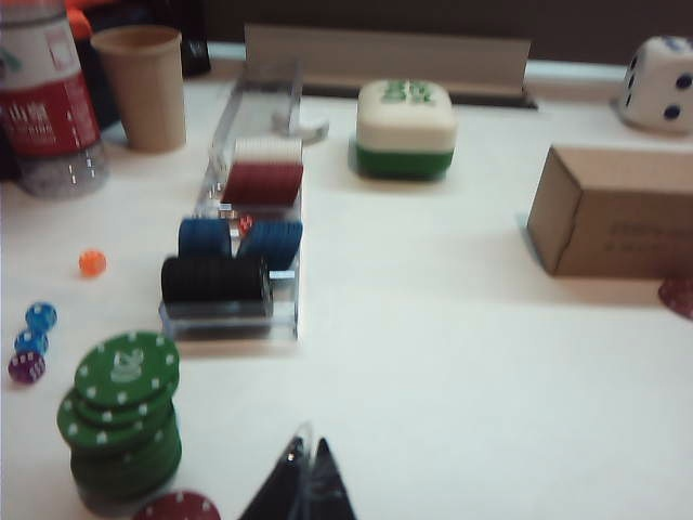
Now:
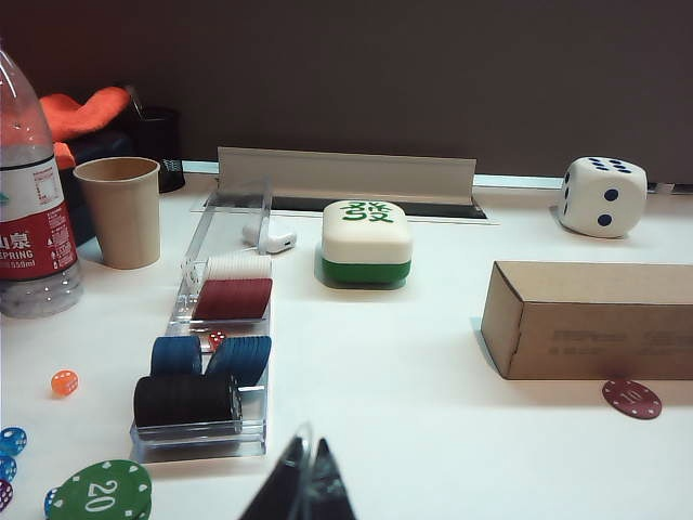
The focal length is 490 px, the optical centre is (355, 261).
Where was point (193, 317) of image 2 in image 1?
[221, 202]
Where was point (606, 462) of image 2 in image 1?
[658, 362]
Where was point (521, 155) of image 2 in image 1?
[583, 38]
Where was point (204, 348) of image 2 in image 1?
[233, 234]
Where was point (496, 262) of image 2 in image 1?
[552, 148]
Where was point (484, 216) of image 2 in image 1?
[536, 107]
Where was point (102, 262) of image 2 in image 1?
[127, 147]
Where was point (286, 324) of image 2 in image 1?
[318, 214]
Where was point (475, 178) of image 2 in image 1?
[528, 64]
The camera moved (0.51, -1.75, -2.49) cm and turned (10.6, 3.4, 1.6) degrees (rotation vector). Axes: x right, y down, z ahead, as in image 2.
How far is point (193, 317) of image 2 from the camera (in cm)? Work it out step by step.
Match in image 1: (221, 202)
Lens distortion: small
Without the rotation = (221, 202) rotated by (-10.6, -3.4, -1.6) degrees = (189, 297)
Disparity in y = 297 - 317 = -20 px
Pixels from centre = 297 - 261 = 36 px
Depth = (focal length * move down - pixels from centre * move ahead) / disparity = (490 * (-1.75) - 36 * (-2.49)) / (-20) = (-857.5 - (-89.64)) / (-20) = -767.86 / (-20) = 38.4 cm
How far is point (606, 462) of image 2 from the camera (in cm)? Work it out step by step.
Match in image 1: (658, 362)
Lens distortion: small
Without the rotation = (658, 362) rotated by (-10.6, -3.4, -1.6) degrees = (638, 447)
Disparity in x = 638 - 606 = 32 px
Pixels from centre = 638 - 355 = 283 px
Depth = (focal length * move right - pixels from centre * move ahead) / disparity = (490 * 0.51 - 283 * (-2.49)) / 32 = (249.9 - (-704.67)) / 32 = 954.57 / 32 = 29.8 cm
